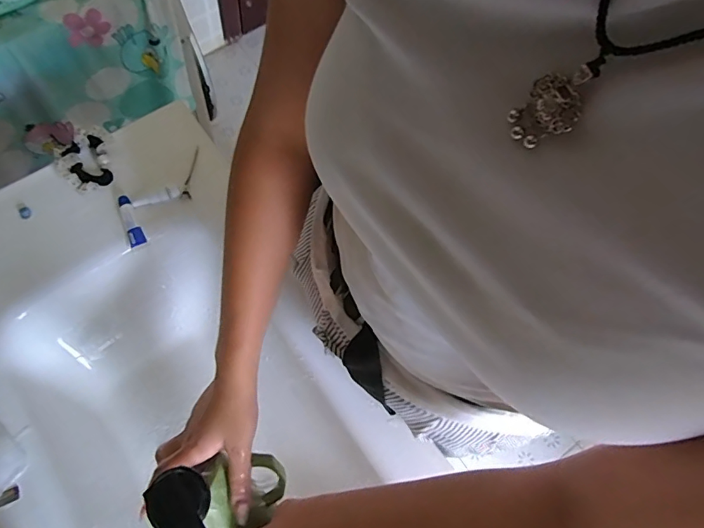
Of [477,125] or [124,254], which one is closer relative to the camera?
[477,125]

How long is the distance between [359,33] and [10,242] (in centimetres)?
54.9

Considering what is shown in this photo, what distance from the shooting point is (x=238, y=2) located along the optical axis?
5.448 ft

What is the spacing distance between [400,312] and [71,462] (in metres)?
0.470

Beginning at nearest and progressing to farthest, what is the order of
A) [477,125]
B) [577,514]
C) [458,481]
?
[477,125] → [577,514] → [458,481]

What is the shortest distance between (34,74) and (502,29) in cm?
84.0

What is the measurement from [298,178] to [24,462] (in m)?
0.416

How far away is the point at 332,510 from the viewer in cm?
38.7

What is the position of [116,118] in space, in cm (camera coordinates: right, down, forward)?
(-48.6, -30.0, 90.6)

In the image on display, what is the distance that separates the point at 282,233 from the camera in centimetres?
40.3

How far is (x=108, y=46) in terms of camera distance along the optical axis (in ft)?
2.506

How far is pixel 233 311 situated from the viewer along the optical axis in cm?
42.0

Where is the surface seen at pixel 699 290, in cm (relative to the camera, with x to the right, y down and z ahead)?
(9.5, 0.7, 14.2)

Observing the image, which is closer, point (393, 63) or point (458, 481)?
point (393, 63)

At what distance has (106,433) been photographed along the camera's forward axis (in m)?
0.564

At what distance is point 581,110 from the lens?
150 mm

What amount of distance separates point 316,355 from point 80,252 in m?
0.322

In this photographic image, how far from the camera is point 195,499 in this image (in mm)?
353

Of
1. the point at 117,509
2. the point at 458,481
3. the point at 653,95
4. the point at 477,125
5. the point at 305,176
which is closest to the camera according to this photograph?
the point at 653,95

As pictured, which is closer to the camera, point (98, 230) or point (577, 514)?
point (577, 514)

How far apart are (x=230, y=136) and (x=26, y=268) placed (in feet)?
4.058

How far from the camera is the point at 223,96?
1.684 metres

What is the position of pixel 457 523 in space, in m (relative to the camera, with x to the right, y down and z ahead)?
(0.068, 0.171, 0.319)
